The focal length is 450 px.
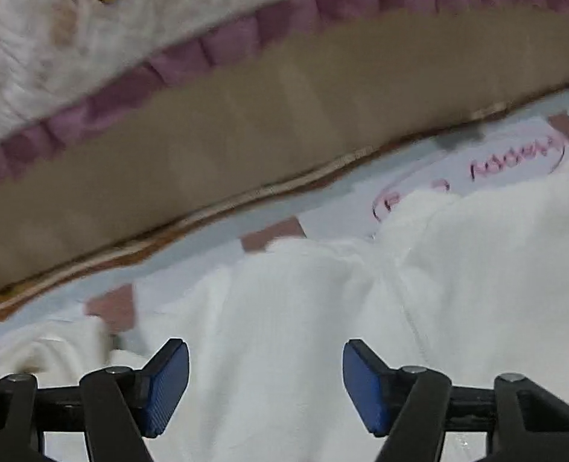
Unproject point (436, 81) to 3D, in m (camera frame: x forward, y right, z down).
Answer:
(0.504, 0.184, -0.181)

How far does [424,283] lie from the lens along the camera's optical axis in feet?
1.220

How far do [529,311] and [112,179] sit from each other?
45.4cm

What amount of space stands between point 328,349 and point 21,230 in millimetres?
406

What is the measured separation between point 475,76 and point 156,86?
37.8 centimetres

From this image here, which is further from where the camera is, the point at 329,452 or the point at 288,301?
the point at 288,301

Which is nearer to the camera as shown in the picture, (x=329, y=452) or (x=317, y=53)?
(x=329, y=452)

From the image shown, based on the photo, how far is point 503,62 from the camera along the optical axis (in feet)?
1.646

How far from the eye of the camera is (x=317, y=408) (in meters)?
0.352

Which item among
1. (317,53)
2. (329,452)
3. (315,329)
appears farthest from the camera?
(317,53)

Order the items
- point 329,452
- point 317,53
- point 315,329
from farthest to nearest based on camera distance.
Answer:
point 317,53 > point 315,329 > point 329,452

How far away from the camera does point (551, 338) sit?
0.321 metres

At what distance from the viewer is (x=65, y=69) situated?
375 mm

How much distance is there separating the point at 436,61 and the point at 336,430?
1.351 ft

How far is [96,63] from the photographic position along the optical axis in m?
0.382

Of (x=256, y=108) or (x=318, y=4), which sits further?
(x=256, y=108)

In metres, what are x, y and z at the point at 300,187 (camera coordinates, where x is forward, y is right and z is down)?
(0.529, 0.018, -0.051)

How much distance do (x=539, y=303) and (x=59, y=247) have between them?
551 mm

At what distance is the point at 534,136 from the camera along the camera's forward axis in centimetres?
49.4

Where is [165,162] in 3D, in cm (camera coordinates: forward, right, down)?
(50.0, -13.5, -7.9)

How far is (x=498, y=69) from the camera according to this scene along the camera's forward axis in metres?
0.507

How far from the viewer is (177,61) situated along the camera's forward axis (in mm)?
410

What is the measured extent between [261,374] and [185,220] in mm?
234
